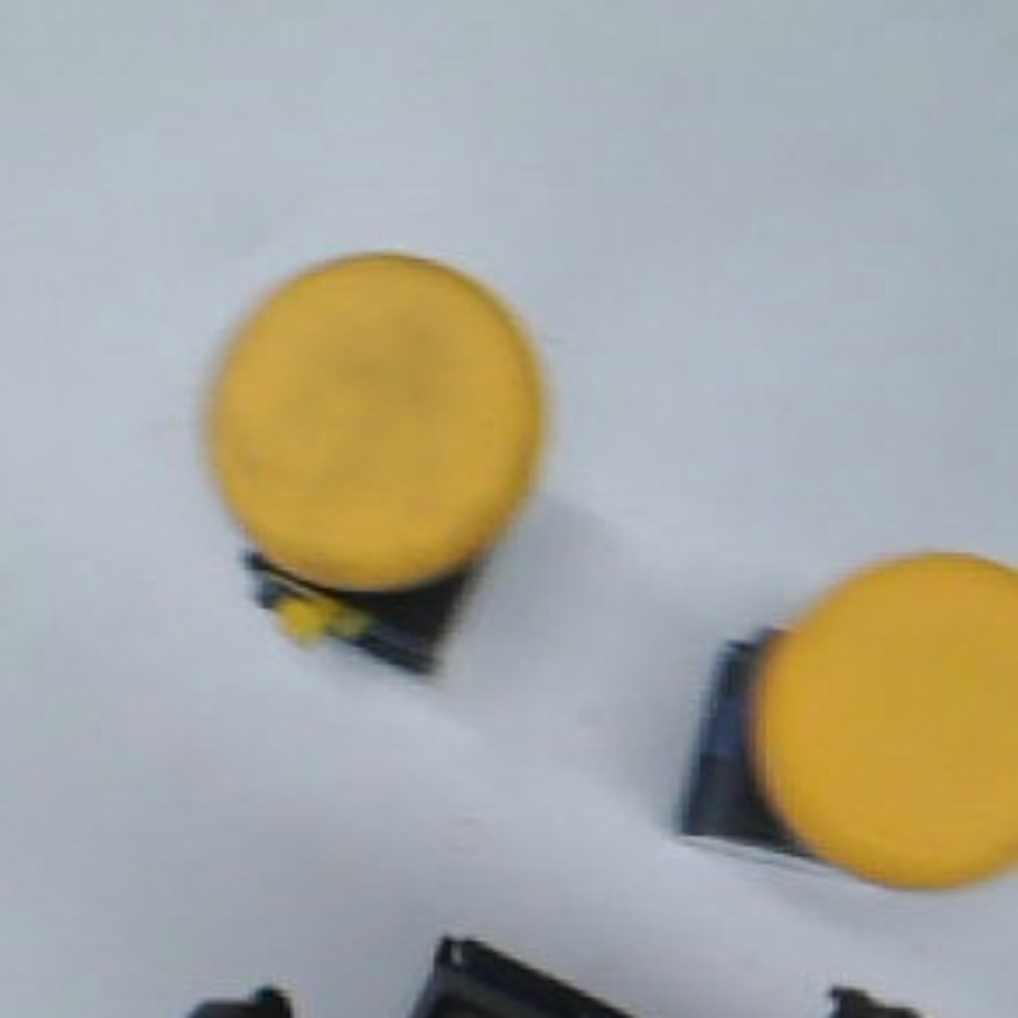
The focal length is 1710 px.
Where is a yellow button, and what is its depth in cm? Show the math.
Pixel: (376, 421)
Edge pixels: (377, 257), (377, 589)
Span in the image = 589 - 257 = 332 px
Actual span ≈ 3.7 cm
Depth = focal length × actual span / span in the image = 1710 × 3.7 / 332 = 19.1 cm
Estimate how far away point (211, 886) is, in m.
0.255
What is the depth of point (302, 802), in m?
0.257
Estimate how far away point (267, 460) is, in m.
0.186
